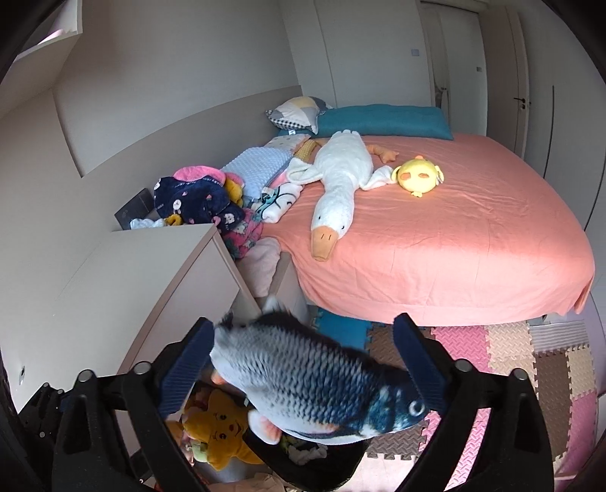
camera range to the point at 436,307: 78.2 cm.
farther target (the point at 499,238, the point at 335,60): The point at 335,60.
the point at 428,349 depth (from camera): 7.8 cm.
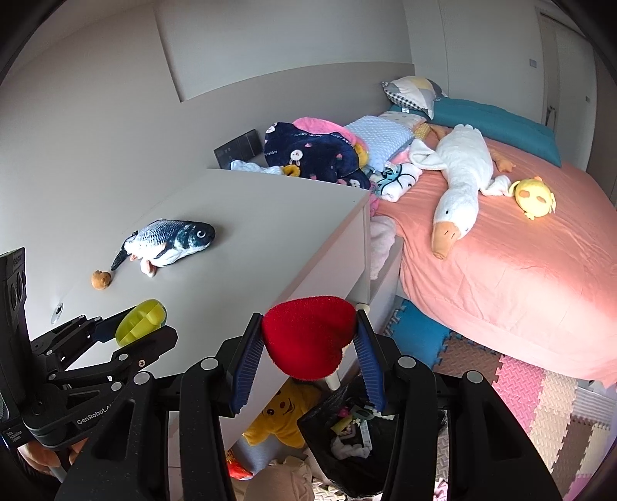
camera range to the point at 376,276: 62.1 cm.
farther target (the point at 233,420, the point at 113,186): The point at 113,186.
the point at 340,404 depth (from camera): 66.3 cm.
